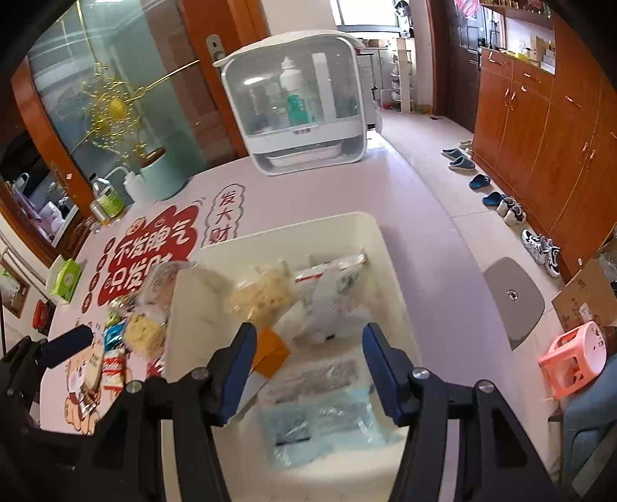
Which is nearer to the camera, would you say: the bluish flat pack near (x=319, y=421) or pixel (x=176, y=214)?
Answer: bluish flat pack near (x=319, y=421)
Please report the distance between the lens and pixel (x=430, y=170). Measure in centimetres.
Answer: 152.6
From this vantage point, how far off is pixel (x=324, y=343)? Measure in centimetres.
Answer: 23.6
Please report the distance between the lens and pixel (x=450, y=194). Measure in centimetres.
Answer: 134.4
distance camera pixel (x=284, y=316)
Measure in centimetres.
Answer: 28.6
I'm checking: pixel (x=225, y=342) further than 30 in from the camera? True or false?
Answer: false
